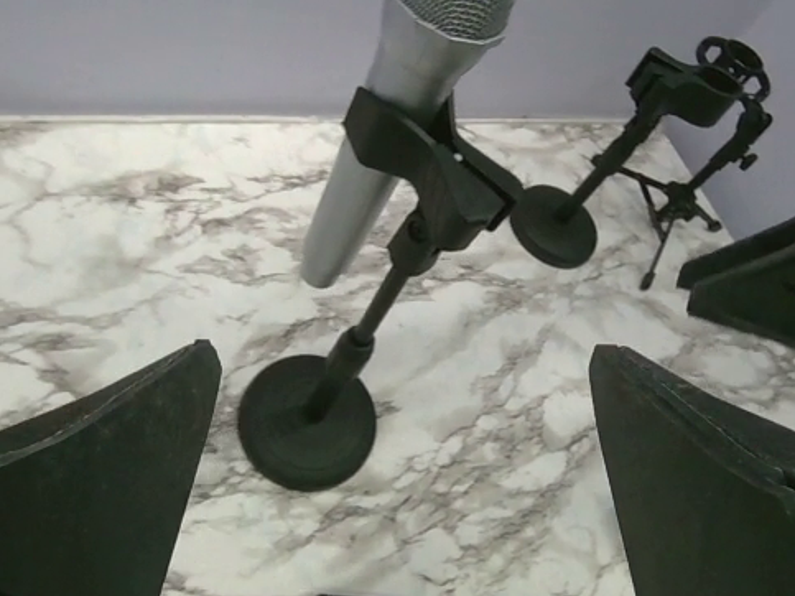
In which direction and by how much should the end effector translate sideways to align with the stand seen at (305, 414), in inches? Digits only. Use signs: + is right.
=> -3.7
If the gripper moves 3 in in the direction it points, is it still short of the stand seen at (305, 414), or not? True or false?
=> True.
